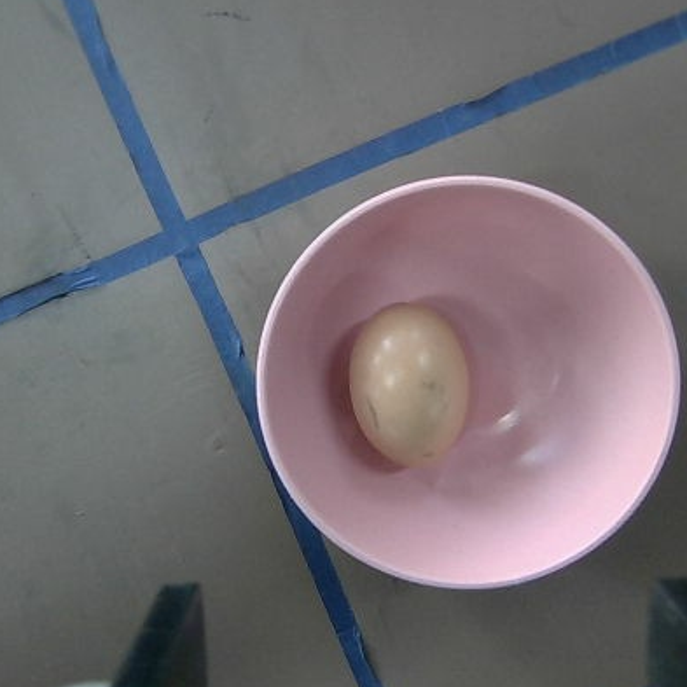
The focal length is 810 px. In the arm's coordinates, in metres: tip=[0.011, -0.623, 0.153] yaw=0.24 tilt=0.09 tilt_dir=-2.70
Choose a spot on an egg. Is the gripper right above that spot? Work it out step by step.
Egg: at (409, 374)
Where the gripper would land: (424, 440)
Gap right in the image ≈ -0.005 m
Gap up in the image ≈ 0.023 m
Image right, in the arm's axes = (cos(yaw), sin(yaw)) = (cos(0.24), sin(0.24)) = (0.971, 0.238)
Image up, in the arm's axes = (-sin(yaw), cos(yaw)) = (-0.238, 0.971)
Move = gap right · image right + gap up · image up = -0.005 · (0.971, 0.238) + 0.023 · (-0.238, 0.971) = (-0.010, 0.021) m
New position = tip + move = (0.011, -0.623) + (-0.010, 0.021) = (0.001, -0.602) m
Length of the move = √((-0.010)² + 0.021²) = 0.023 m
Lined up (within 0.02 m)? 0.023 ≥ 0.02, so no
